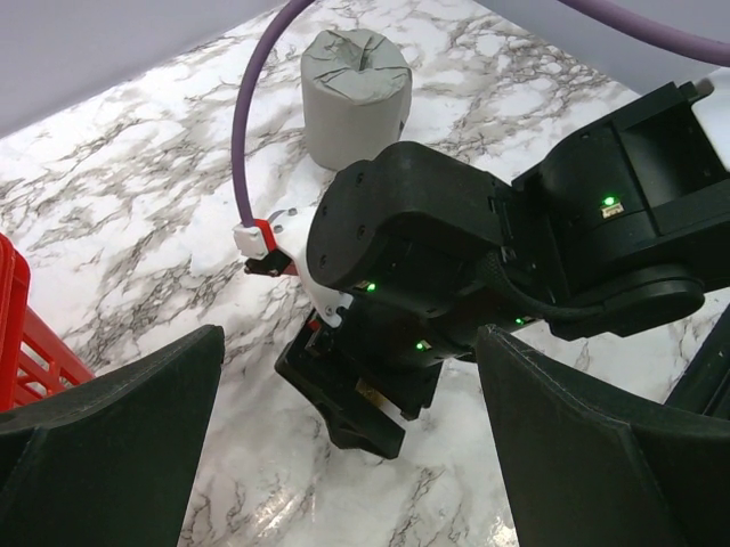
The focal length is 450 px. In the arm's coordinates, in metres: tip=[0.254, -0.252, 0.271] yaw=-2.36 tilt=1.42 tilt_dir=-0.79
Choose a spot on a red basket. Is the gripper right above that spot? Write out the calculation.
Red basket: at (31, 341)
Going straight down, the gripper lands at: (348, 433)
Gap right in the picture ≈ -0.151 m
Gap up in the picture ≈ 0.023 m
Picture right, in the arm's axes = (cos(yaw), sin(yaw)) = (cos(-2.36), sin(-2.36)) = (-0.710, -0.704)
Picture up, in the arm's axes = (-sin(yaw), cos(yaw)) = (0.704, -0.710)
Move = gap right × picture right + gap up × picture up = -0.151 × (-0.710, -0.704) + 0.023 × (0.704, -0.710) = (0.123, 0.090) m
New position = tip + move = (0.254, -0.252) + (0.123, 0.090) = (0.377, -0.162) m
Distance to move = √(0.123² + 0.090²) = 0.152 m
Lined up (within 0.02 m)? 0.152 ≥ 0.02, so no
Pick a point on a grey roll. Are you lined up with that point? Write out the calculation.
Grey roll: at (356, 73)
Going straight down, the gripper lands at: (348, 433)
Gap right in the picture ≈ 0.000 m
Gap up in the picture ≈ 0.324 m
Picture right, in the arm's axes = (cos(yaw), sin(yaw)) = (cos(-2.36), sin(-2.36)) = (-0.710, -0.704)
Picture up, in the arm's axes = (-sin(yaw), cos(yaw)) = (0.704, -0.710)
Move = gap right × picture right + gap up × picture up = 0.000 × (-0.710, -0.704) + 0.324 × (0.704, -0.710) = (0.228, -0.230) m
New position = tip + move = (0.254, -0.252) + (0.228, -0.230) = (0.482, -0.482) m
Distance to move = √(0.228² + (-0.230)²) = 0.324 m
Lined up (within 0.02 m)? 0.324 ≥ 0.02, so no
